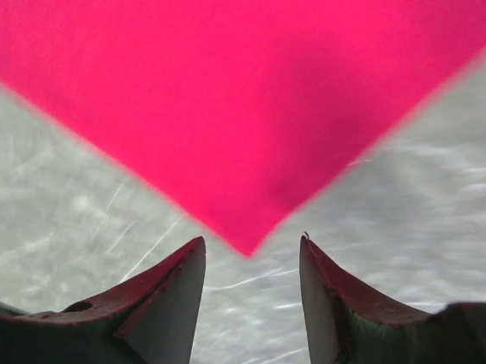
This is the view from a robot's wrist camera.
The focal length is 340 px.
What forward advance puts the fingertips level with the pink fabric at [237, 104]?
80 millimetres
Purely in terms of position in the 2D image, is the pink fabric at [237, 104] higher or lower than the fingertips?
higher
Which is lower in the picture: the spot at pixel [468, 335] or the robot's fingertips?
the spot at pixel [468, 335]
